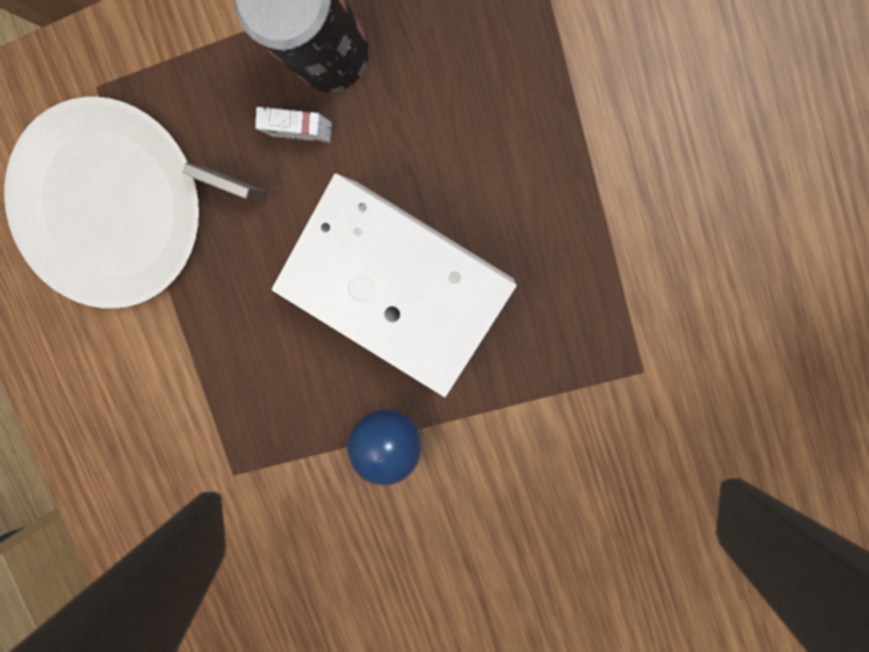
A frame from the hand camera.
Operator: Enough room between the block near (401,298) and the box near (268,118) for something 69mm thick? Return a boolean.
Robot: False
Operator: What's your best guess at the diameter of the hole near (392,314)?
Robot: Approximately 14mm.
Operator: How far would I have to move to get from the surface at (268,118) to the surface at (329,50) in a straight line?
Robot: Approximately 89mm.
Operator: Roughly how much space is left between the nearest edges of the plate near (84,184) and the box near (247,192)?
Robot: Approximately 6mm.
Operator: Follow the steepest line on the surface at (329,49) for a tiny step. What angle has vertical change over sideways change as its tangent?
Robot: Approximately 90°.
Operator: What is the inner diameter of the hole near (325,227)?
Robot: Approximately 8mm.
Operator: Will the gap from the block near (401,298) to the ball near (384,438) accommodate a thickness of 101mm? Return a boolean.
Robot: False
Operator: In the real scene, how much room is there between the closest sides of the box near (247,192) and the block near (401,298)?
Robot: Approximately 63mm.
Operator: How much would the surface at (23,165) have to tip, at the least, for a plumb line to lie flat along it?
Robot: Approximately 66°.
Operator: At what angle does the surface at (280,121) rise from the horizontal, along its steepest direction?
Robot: Approximately 0°.
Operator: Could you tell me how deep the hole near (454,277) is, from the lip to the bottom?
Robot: Approximately 7mm.
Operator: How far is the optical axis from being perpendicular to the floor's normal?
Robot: Approximately 79°.
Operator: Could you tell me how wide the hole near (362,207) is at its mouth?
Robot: Approximately 8mm.
